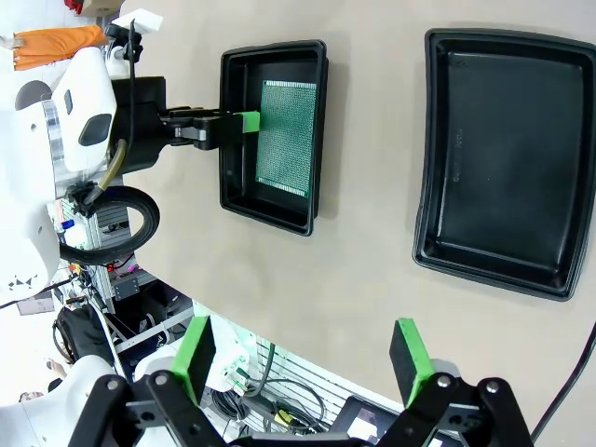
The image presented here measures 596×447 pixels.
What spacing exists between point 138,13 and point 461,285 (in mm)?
362

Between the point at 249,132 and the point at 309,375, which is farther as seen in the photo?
the point at 309,375

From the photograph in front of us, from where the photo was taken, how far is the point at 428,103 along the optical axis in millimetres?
221

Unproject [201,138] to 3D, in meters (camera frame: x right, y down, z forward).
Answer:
(-0.087, -0.083, 0.283)

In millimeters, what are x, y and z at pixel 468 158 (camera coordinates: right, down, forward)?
(138, -59, 241)

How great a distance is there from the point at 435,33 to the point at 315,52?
119mm

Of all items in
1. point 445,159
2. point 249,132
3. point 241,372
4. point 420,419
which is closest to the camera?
point 420,419

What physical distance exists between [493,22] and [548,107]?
8.0cm

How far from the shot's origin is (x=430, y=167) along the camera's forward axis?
0.768 feet

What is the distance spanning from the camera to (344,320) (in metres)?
0.371

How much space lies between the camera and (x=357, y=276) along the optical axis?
0.344 metres

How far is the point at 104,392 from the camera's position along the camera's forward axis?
86mm

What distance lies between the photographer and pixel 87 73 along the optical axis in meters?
0.183

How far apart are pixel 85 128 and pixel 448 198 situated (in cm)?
28.6

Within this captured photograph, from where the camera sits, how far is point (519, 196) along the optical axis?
0.223 m

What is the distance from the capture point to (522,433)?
2.60 inches

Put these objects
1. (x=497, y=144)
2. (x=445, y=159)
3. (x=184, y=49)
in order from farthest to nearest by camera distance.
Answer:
(x=184, y=49)
(x=445, y=159)
(x=497, y=144)

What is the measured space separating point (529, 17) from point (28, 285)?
1.516ft

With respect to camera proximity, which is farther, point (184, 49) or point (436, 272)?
point (184, 49)

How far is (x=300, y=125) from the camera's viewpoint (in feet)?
1.099

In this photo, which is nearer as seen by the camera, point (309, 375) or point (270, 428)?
point (309, 375)

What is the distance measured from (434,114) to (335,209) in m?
0.147

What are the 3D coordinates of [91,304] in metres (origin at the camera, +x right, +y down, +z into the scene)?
(-1.130, 0.404, 1.550)
